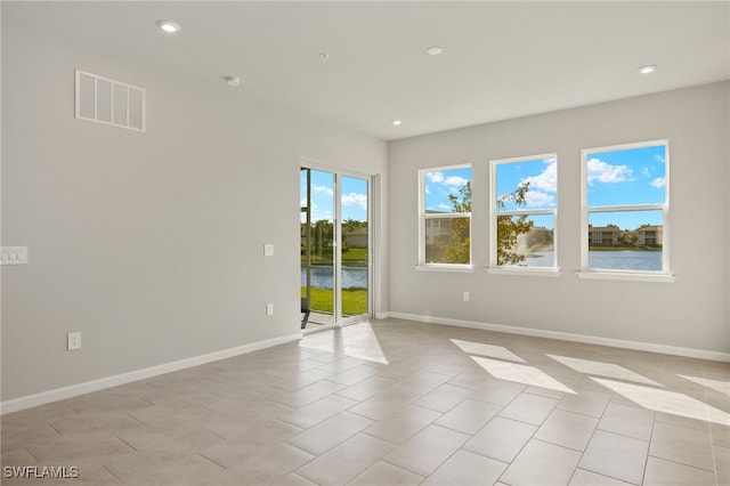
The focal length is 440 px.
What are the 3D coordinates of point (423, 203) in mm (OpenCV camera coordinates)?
(845, -566, 6270)

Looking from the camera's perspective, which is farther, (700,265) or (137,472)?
(700,265)

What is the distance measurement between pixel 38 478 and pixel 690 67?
17.7 feet

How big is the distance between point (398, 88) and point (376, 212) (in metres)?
2.40

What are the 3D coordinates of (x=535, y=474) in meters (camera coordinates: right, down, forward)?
(0.84, 1.13, 2.14)

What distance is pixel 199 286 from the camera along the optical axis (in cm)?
404

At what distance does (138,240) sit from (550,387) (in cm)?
350

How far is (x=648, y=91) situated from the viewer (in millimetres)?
4371

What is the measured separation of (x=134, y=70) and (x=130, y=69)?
0.09 ft

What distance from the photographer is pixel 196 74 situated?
3.88m

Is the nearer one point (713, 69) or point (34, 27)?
point (34, 27)

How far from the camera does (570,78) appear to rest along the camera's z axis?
3990mm

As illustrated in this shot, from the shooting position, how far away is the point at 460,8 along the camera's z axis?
2793 mm

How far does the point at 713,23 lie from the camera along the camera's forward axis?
3.01m

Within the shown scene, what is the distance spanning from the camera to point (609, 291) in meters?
4.69

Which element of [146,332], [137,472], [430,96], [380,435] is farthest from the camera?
[430,96]

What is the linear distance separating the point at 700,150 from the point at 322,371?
4143 mm

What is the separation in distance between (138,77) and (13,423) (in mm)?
2665

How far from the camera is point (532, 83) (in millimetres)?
4129

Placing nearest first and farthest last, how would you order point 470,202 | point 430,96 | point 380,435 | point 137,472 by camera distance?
point 137,472 < point 380,435 < point 430,96 < point 470,202

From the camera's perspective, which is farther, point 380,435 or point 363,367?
point 363,367

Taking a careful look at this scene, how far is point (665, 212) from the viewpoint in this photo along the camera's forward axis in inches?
174

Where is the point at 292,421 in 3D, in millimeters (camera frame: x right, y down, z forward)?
(-458, 1130, 2760)
